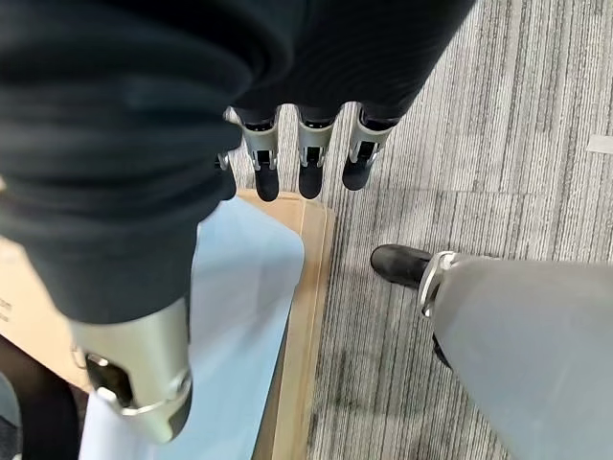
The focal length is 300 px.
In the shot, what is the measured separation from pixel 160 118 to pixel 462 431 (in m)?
0.683

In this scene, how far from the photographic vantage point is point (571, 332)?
0.463ft

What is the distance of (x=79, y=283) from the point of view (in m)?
0.052

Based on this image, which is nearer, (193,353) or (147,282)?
(147,282)

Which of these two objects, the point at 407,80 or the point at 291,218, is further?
the point at 291,218

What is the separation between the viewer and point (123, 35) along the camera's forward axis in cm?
3.7

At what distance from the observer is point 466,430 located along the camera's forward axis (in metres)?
0.535

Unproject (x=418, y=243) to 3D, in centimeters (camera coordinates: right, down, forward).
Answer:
(22.7, -0.2, 54.4)

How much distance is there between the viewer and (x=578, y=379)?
133 millimetres

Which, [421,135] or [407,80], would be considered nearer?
[407,80]

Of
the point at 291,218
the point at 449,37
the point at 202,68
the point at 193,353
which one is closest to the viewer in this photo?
the point at 202,68

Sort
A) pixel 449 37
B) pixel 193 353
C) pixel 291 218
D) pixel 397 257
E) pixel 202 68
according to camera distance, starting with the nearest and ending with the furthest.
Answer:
pixel 202 68 < pixel 449 37 < pixel 193 353 < pixel 291 218 < pixel 397 257

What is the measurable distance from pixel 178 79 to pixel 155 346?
2.00 inches

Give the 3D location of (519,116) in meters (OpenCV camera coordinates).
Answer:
(0.390, -0.220, 0.519)

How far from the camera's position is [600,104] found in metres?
0.495

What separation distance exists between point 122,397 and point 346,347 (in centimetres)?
54.7

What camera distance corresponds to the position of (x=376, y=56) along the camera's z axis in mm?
69

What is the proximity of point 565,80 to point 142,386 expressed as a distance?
73.1cm

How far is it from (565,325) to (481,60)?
0.561 metres

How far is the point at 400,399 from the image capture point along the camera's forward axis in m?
0.555

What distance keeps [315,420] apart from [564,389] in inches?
20.99

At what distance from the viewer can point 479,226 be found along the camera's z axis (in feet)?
1.740

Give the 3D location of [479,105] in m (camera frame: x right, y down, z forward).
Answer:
(0.326, -0.242, 0.528)
